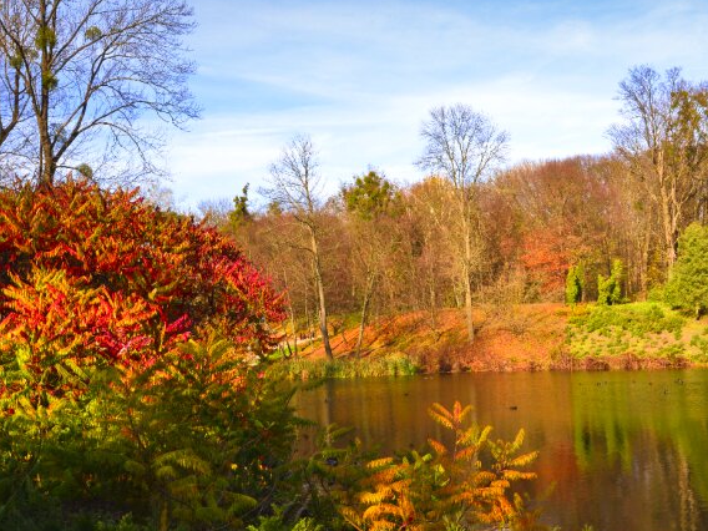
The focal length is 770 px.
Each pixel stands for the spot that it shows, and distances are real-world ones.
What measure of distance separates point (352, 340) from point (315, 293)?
3.32m

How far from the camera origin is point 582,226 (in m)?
40.1

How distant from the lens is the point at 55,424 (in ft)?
18.4

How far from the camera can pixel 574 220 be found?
134ft

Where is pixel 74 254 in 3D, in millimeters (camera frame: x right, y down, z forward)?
(-2363, -81, 6852)

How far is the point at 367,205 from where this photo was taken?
3884 cm

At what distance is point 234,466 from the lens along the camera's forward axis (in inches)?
237

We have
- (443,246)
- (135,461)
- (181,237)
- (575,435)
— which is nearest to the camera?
(135,461)

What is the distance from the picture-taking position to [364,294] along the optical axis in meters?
35.4

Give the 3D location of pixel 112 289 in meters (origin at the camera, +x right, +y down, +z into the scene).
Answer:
(-2.12, 0.22, 7.07)

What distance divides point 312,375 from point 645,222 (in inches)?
1399

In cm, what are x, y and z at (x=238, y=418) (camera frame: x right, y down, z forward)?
(-88, 118, 603)

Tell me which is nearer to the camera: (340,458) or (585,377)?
(340,458)

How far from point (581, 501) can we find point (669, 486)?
1.24 metres

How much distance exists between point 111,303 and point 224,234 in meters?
2.49

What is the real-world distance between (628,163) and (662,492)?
32797mm

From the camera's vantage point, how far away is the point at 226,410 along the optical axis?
591 cm

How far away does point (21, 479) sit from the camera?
5466 mm

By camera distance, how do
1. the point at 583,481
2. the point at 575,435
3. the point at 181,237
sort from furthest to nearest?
the point at 575,435, the point at 583,481, the point at 181,237

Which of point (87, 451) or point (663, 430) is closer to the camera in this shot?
point (87, 451)

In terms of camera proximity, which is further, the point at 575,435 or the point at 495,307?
the point at 495,307

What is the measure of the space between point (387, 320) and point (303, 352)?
4580 mm

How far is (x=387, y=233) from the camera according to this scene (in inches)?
1561
